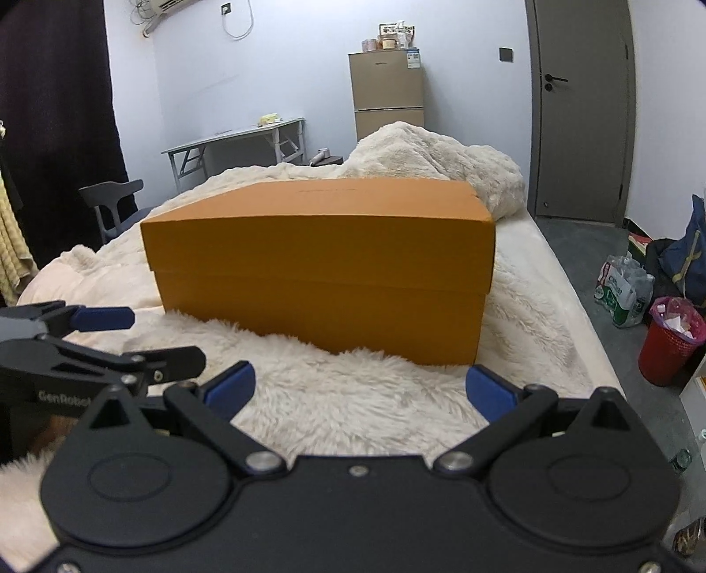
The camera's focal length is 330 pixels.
Q1. Is it the spot at 371,221 or the spot at 490,142 that's farther from the camera? Reply in plain English.
A1. My answer is the spot at 490,142.

Q2. Depth reading at the spot at 478,53? Reply in plain English.
A2. 5.2 ft, roughly.

Q3. What's the camera's distance to the spot at 274,38? Reply in plain English.
A3. I'd estimate 5.8 ft.

Q4. The spot at 318,232 and the spot at 526,369: which is further from the camera? Reply in plain English.
A4. The spot at 526,369.

Q5. How far does the spot at 613,160 lie from the point of view of this shot? Reply in plain English.
A5. 5.3 ft.

Q6. Find the real distance, not the image one, between the spot at 478,53 and the spot at 318,232. Reply in plain English.
A6. Roughly 6.9 ft in a straight line.

